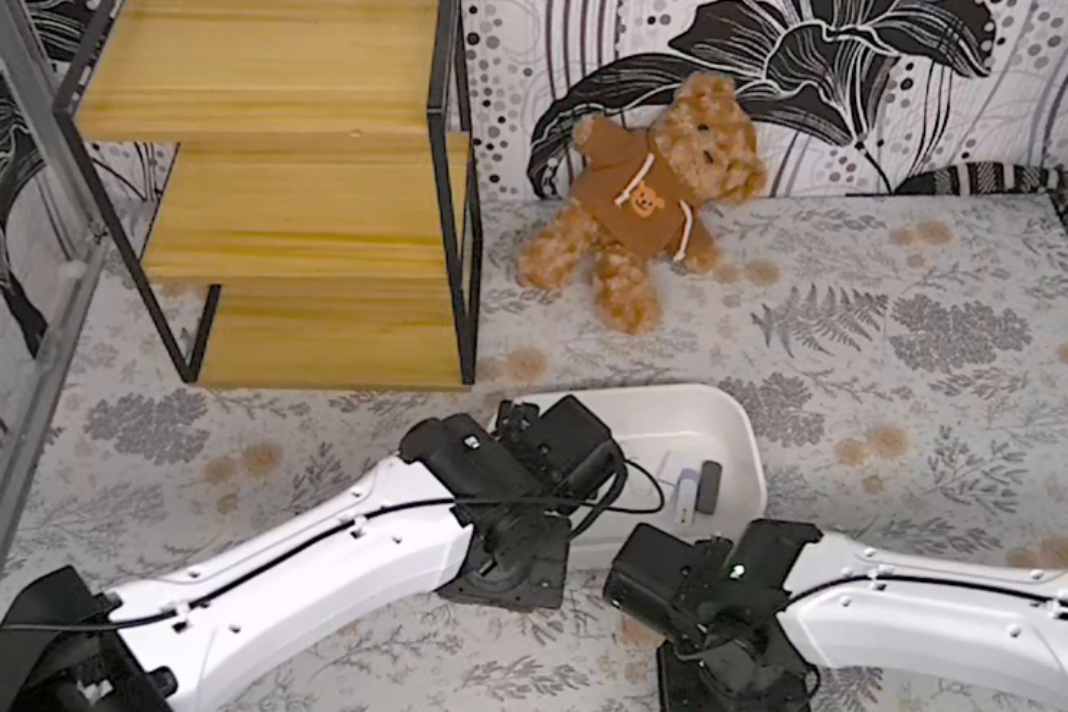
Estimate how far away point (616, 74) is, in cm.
114.3
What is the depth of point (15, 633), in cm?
45.1
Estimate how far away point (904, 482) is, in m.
1.000
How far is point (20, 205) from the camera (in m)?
1.135
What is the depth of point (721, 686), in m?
0.717
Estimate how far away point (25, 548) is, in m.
0.968
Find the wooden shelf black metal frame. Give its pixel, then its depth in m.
(296, 198), 1.015 m
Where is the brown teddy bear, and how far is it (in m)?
(644, 193), 1.120 m
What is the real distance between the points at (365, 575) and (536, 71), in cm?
73.3
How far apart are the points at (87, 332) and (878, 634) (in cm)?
88.7
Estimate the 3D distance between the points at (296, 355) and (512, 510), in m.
0.554
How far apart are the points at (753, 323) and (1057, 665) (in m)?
0.666
